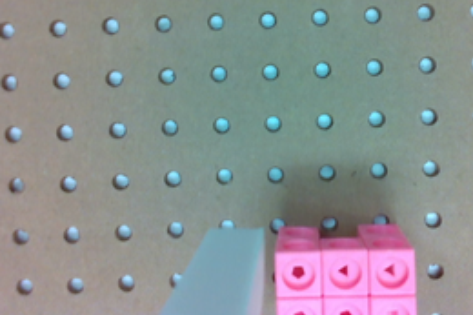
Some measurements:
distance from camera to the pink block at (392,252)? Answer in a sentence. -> In this image, the depth of the pink block at (392,252) is roughly 23.4 cm.
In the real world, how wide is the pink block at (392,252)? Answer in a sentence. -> A grasp on the pink block at (392,252) requires a jaw opening of about 1.8 cm.
